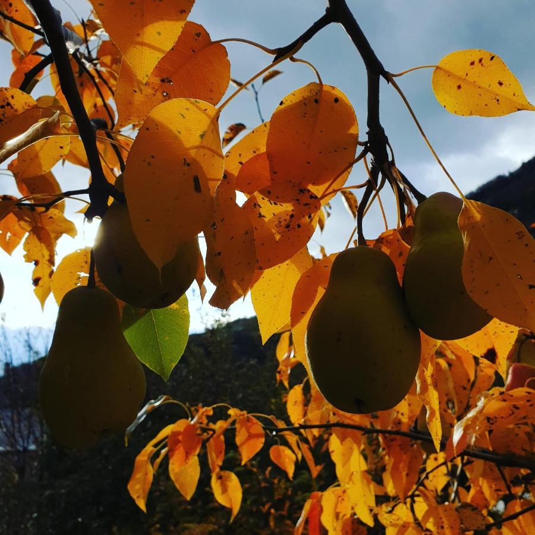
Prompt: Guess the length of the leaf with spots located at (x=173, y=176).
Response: about 82 millimetres

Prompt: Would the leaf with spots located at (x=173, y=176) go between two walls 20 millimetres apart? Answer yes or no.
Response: no

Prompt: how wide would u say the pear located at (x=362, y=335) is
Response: about 63 millimetres

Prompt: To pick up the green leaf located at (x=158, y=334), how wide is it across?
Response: about 44 millimetres

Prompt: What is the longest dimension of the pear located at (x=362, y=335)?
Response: about 92 millimetres

